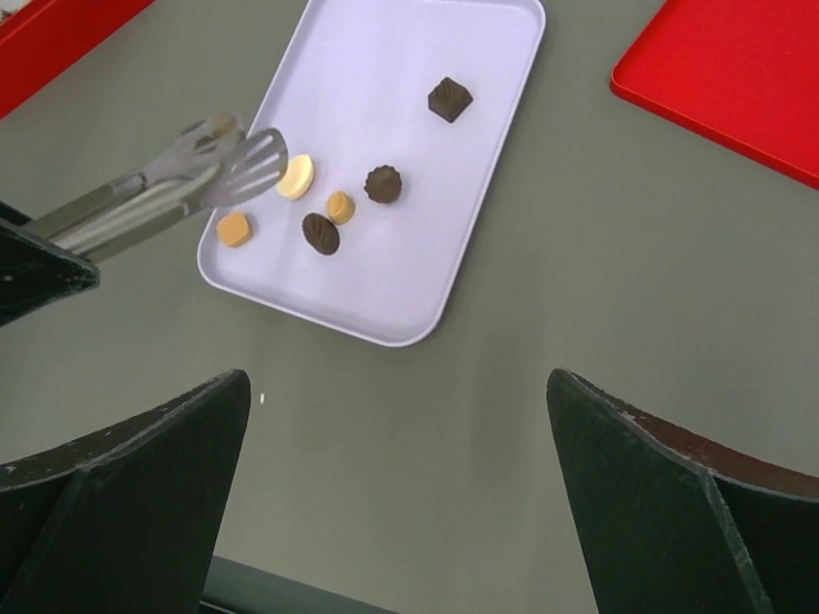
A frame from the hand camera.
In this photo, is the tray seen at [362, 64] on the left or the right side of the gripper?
Left.
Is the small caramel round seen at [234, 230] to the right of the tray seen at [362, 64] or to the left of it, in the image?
Left.
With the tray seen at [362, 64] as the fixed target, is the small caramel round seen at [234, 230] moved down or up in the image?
Up.
